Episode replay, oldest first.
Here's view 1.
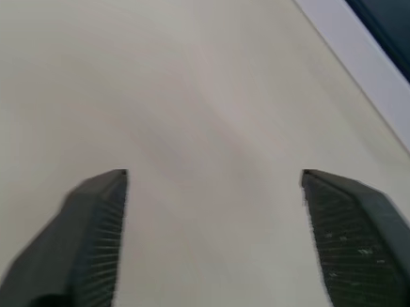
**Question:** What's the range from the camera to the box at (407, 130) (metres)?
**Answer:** 0.180 metres.

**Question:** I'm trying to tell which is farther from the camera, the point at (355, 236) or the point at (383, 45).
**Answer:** The point at (383, 45).

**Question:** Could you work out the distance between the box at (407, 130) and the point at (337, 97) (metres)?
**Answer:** 0.035 metres.

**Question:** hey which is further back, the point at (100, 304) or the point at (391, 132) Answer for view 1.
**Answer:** The point at (391, 132).

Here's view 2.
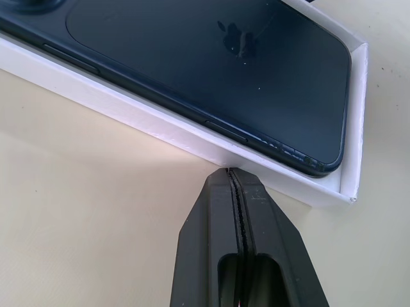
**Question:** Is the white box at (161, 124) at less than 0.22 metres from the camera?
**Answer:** Yep.

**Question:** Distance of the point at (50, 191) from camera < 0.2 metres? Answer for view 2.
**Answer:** Yep.

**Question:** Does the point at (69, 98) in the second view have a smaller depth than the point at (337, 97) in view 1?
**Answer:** Yep.

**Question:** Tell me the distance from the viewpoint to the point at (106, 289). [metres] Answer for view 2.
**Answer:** 0.082 metres.

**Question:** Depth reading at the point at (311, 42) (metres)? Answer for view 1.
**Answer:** 0.189 metres.

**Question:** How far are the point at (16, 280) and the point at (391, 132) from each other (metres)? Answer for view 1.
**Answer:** 0.183 metres.

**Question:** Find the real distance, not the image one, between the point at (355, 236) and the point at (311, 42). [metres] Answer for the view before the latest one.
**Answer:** 0.138 metres.

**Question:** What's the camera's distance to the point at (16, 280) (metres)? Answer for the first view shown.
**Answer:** 0.061 metres.

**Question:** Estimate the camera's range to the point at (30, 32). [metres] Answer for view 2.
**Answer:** 0.078 metres.

